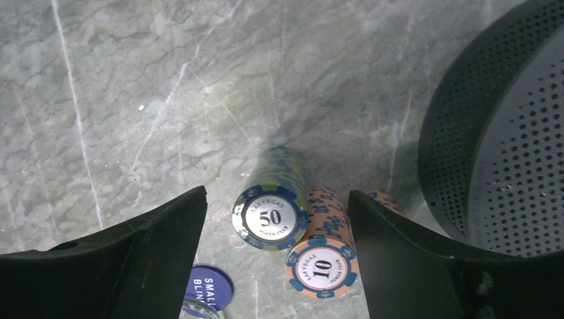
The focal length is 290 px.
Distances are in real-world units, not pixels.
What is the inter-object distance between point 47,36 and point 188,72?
98 mm

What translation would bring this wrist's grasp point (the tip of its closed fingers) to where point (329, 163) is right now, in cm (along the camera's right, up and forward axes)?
(3.6, 1.5, 6.0)

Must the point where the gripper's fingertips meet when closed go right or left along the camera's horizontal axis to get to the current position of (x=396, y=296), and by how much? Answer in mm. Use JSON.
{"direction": "right", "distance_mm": 37}

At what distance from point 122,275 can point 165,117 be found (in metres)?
0.151

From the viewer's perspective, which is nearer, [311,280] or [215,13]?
[311,280]

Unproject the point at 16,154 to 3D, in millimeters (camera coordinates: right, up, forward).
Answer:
(-209, 3, 221)

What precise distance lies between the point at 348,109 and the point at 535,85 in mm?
98

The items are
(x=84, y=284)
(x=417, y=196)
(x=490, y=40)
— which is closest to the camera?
(x=84, y=284)

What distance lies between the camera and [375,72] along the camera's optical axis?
188mm

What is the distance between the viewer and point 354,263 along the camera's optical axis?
155mm

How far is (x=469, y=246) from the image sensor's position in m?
0.074

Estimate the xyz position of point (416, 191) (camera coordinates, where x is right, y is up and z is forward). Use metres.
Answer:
(0.095, -0.025, 0.211)

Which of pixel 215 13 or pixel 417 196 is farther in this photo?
pixel 417 196

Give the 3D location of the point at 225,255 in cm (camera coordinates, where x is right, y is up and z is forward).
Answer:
(-5.1, -8.1, 23.9)

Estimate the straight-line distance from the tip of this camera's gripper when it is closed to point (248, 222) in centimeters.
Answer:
2.2

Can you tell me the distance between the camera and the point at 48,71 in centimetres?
20.0

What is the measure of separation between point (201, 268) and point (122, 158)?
10.9 centimetres

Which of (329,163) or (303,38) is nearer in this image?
(303,38)

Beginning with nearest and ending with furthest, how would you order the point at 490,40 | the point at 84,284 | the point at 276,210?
the point at 84,284, the point at 276,210, the point at 490,40

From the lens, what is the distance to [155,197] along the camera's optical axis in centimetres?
22.5

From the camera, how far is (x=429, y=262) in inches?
2.51

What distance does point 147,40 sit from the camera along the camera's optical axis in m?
0.190

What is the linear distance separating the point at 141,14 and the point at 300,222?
166 mm

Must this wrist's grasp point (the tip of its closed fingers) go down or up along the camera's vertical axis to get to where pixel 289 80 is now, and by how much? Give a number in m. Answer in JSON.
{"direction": "up", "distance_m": 0.070}

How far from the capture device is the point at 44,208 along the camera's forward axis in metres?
0.235

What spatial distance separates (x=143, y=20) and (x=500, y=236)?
24.3 centimetres

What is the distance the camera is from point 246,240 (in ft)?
0.509
